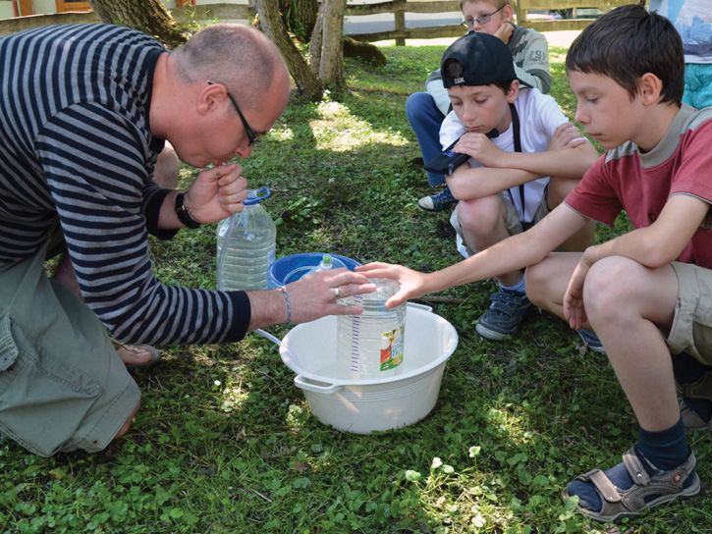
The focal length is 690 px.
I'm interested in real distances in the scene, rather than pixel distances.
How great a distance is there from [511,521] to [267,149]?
12.5 ft

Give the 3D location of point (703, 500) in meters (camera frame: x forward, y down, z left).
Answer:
(1.99, 0.67, -1.00)

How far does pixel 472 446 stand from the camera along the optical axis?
225cm

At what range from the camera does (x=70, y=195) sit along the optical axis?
5.74 ft

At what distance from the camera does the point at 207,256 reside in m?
3.63

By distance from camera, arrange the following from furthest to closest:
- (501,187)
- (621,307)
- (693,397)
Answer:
(501,187) → (693,397) → (621,307)

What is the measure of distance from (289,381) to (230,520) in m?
0.73

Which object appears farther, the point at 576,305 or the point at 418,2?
the point at 418,2

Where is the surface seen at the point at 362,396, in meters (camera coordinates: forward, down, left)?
(2.19, 0.41, -0.02)

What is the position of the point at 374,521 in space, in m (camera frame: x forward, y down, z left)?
(1.94, 0.71, -0.05)

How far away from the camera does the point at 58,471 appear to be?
7.05 feet

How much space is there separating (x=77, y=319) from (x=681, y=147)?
196 centimetres

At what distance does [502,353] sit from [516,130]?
971mm

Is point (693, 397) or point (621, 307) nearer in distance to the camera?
point (621, 307)

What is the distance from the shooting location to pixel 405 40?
13.3 metres

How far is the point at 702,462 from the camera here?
213 centimetres

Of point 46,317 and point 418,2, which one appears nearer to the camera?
point 46,317

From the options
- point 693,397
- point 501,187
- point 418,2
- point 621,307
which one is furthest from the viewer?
point 418,2

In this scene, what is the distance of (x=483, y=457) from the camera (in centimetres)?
219

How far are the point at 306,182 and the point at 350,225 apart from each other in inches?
27.6

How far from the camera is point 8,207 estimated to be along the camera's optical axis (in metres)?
2.05

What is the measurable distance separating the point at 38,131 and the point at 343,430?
1304mm

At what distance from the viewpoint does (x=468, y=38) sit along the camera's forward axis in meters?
2.86
